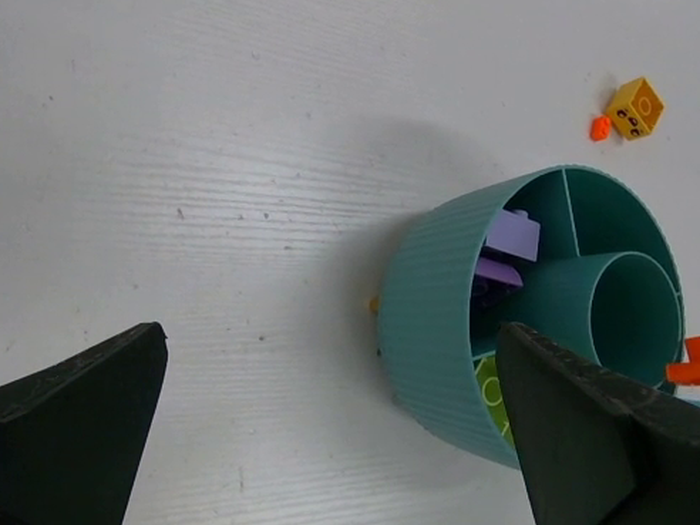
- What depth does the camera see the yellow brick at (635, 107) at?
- Roughly 0.412 m.
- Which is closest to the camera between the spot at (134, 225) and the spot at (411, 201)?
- It's the spot at (134, 225).
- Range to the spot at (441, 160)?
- The camera is 0.345 m from the spot at (441, 160).
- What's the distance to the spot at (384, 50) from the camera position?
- I'd say 0.332 m.
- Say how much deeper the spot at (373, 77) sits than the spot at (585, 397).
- Depth difference is 0.233 m.
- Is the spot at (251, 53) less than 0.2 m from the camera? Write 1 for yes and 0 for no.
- 0
